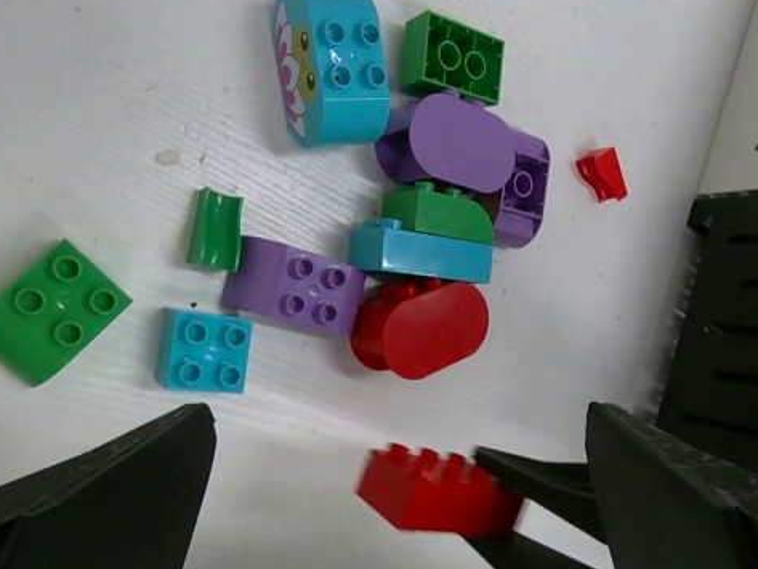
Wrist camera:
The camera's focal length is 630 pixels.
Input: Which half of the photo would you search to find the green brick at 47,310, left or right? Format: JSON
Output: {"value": "left"}
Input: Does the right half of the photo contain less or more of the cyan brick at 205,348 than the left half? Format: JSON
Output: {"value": "less"}
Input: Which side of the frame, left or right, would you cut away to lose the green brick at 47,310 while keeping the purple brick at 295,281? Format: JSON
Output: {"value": "left"}
